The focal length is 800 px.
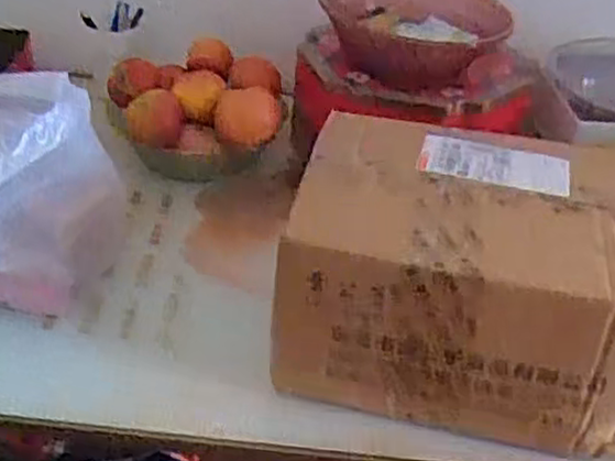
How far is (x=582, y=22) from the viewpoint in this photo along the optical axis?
43.31 inches

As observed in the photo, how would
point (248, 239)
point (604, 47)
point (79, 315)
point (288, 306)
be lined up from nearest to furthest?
point (288, 306)
point (79, 315)
point (248, 239)
point (604, 47)

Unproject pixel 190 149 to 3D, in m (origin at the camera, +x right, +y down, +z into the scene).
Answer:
(-0.140, -0.098, 0.954)

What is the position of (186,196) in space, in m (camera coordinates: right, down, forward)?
(-0.147, -0.042, 0.968)

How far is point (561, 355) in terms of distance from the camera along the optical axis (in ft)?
2.055

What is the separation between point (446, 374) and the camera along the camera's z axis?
659 millimetres

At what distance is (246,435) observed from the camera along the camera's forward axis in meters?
0.673

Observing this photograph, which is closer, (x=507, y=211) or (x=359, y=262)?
(x=359, y=262)

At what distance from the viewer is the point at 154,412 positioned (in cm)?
67.7

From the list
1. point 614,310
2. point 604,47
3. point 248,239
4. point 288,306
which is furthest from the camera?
point 604,47

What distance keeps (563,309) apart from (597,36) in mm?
652

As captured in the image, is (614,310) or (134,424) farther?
(134,424)

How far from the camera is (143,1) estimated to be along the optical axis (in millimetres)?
1172

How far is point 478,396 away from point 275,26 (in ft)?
2.507

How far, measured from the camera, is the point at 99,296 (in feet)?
2.583

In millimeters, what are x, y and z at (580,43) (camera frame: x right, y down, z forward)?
(374, -258, 1135)

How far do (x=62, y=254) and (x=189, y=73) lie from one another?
389 millimetres

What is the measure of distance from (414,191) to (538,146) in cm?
16.9

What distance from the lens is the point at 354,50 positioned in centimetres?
94.8

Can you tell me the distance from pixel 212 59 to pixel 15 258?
0.444m

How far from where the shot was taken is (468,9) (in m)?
1.165

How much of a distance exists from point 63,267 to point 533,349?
0.436 metres

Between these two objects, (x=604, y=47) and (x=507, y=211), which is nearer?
(x=507, y=211)
